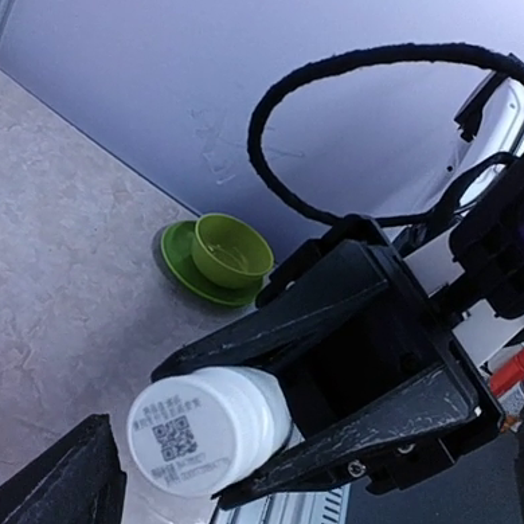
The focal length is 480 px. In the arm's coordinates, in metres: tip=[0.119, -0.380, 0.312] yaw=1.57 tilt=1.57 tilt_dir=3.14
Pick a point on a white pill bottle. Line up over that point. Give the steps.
White pill bottle: at (218, 423)
Spot straight below the gripper: (286, 468)
Error right in the picture ~ -0.023 m
Error up in the picture ~ -0.006 m, ignoring height (the point only appears above the landing spot because of the viewpoint)
Picture right, in the arm's axes = (cos(yaw), sin(yaw)) = (cos(1.57), sin(1.57)) = (0.001, 1.000)
Picture up, in the arm's axes = (-sin(yaw), cos(yaw)) = (-1.000, 0.001)
Move = error right * picture right + error up * picture up = -0.023 * (0.001, 1.000) + (-0.006) * (-1.000, 0.001) = (0.006, -0.023) m
Goal = tip + move = (0.119, -0.380) + (0.006, -0.023) = (0.125, -0.403) m
Length of the move = sqrt(0.006**2 + (-0.023)**2) = 0.024 m
Lined up to begin with (within 0.02 m)? 0.024 >= 0.02, so no
